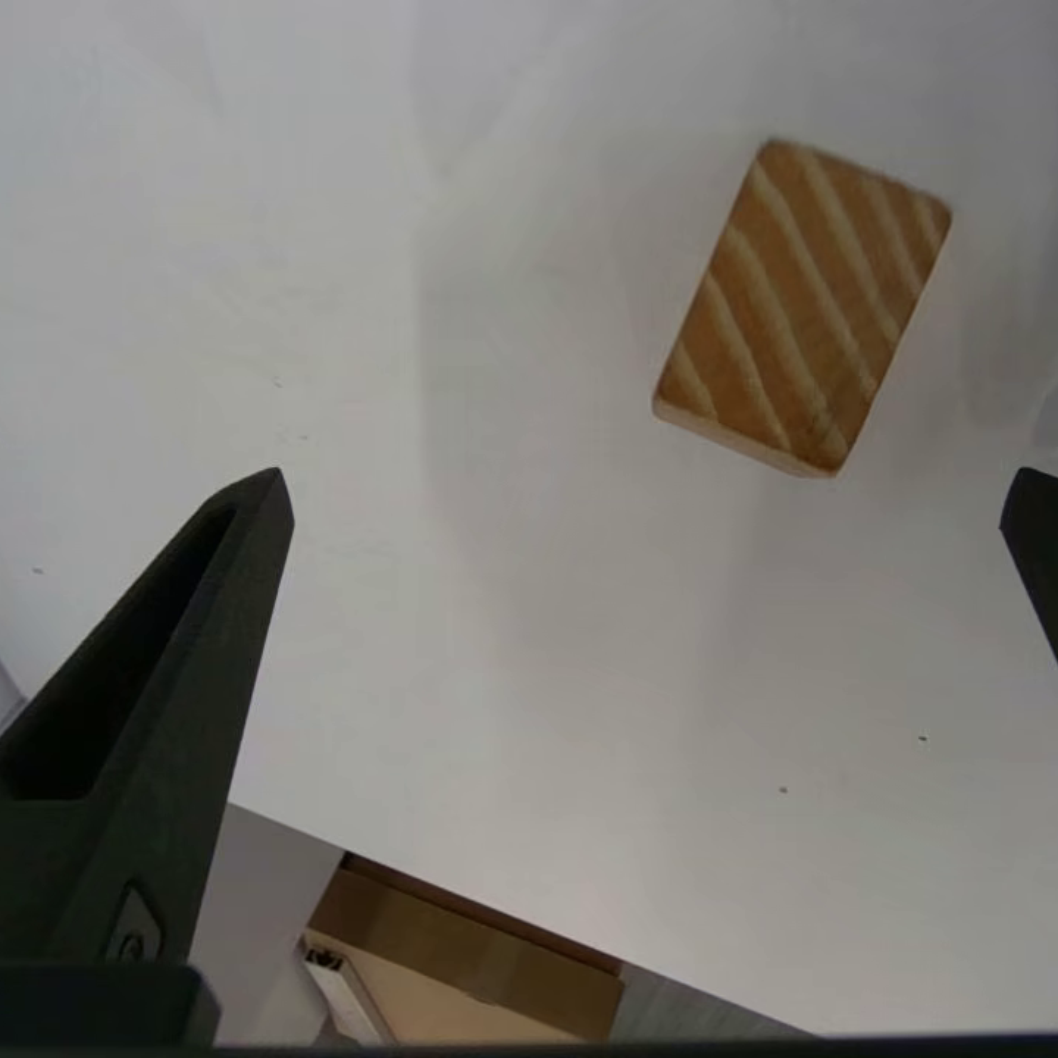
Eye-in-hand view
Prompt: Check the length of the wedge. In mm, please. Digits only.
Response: 37

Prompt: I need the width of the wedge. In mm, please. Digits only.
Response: 25

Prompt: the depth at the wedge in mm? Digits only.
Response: 116

